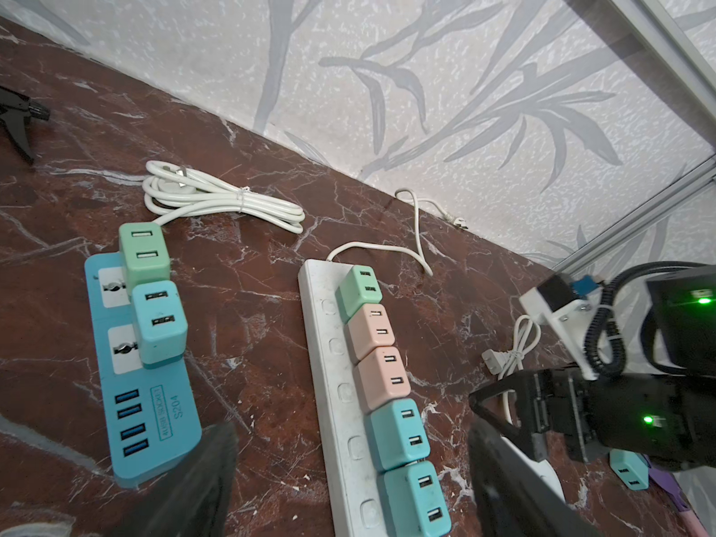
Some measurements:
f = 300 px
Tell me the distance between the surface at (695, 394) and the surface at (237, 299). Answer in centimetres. About 37.2 centimeters
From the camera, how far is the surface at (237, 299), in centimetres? About 31.0 centimeters
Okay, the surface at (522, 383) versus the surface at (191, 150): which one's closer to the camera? The surface at (522, 383)
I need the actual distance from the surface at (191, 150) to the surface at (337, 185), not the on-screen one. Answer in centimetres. About 22.5 centimeters
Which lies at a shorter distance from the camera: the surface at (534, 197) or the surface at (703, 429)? The surface at (703, 429)
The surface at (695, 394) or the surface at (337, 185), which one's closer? The surface at (695, 394)
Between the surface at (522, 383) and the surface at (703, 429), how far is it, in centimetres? About 10.4 centimeters
